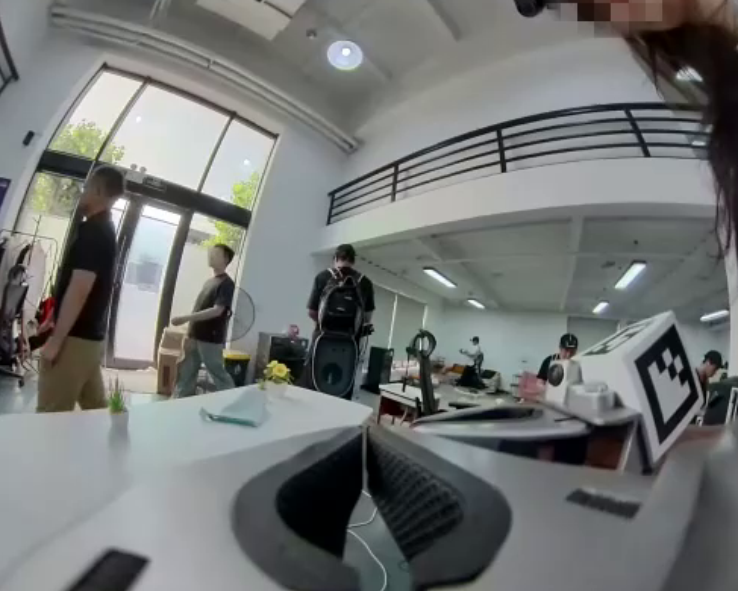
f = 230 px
farther from viewpoint the point at (276, 355) vs the pouch at (237, 409) = point at (276, 355)
the point at (306, 467) observed depth (meters) = 0.06
the point at (308, 240) or the point at (514, 441) farther away = point at (308, 240)
measured distance the point at (514, 441) to the pouch at (237, 409) (meters) = 0.84
farther item, the point at (179, 244) vs the point at (229, 237) = point at (229, 237)
the point at (317, 203) depth (from camera) (meters) = 4.07
